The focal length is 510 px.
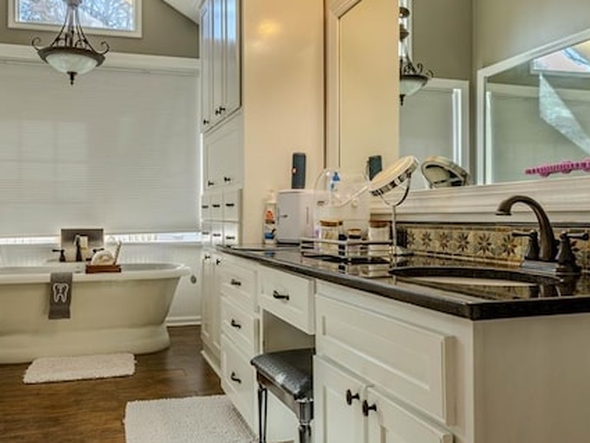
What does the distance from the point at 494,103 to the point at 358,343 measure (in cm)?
105

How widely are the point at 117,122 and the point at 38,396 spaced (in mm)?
2655

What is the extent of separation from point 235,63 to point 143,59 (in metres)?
2.14

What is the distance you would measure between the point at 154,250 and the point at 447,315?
158 inches

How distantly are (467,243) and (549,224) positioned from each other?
0.44 meters

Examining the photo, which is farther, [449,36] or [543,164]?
[449,36]

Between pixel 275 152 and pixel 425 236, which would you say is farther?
pixel 275 152

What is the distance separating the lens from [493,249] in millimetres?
1753

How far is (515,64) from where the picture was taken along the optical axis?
1.77 meters

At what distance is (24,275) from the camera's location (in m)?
3.39

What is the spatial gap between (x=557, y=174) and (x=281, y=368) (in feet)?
3.45

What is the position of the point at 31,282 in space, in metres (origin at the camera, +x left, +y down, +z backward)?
(1.82, 0.42, -3.41)

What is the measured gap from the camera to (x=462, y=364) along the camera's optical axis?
95 centimetres

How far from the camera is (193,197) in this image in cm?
490

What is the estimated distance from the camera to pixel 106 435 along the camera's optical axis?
233 cm

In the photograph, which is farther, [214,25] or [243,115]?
[214,25]

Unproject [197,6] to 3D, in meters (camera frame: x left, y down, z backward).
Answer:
(0.77, -1.70, -3.99)

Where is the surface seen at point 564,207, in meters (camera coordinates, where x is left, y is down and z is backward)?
(-0.75, -0.04, -1.51)

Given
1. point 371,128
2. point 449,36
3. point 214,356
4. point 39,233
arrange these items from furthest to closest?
1. point 39,233
2. point 214,356
3. point 371,128
4. point 449,36

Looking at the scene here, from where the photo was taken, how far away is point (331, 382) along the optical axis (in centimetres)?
143

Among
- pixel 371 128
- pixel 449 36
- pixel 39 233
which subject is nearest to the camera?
pixel 449 36

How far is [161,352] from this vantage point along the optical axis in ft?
12.5

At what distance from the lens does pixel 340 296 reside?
140 cm
